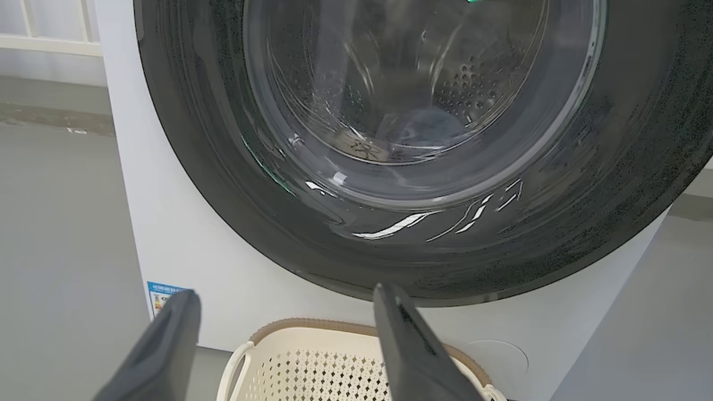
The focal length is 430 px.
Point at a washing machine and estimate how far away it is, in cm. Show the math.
Location: (429, 90)
Edge pixels: (121, 156), (710, 156)
Apparent size = 710 - 121 = 589 px
True size ~ 53.4 cm
Depth = focal length * true size / apparent size = 430 * 53.4 / 589 = 39.0 cm
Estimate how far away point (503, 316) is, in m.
0.51
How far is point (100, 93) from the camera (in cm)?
129.2
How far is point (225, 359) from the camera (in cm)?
63.0
